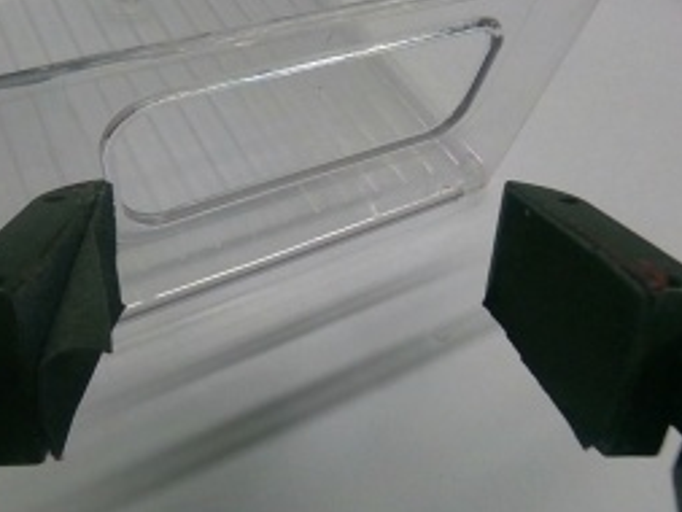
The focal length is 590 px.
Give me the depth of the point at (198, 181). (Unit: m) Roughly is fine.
Approx. 0.17 metres
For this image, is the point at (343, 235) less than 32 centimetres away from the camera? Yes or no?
Yes
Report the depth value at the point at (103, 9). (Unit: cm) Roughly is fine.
Approx. 21 centimetres
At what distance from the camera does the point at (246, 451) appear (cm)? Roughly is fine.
Approx. 13 centimetres
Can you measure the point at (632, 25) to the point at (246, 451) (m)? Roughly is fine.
Approx. 0.25 metres
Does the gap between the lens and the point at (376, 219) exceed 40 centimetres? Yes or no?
No
